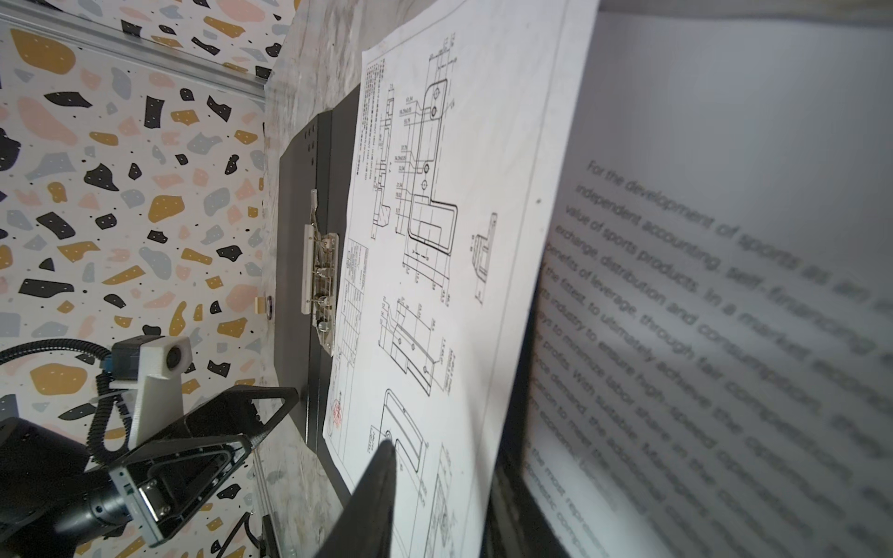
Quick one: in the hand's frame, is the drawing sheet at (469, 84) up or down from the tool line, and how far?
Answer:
Up: 9.6cm.
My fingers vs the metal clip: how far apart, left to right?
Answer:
Left: 10.1cm.
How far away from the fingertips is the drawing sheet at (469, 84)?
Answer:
13.0cm.
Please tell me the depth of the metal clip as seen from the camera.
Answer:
27.4cm.
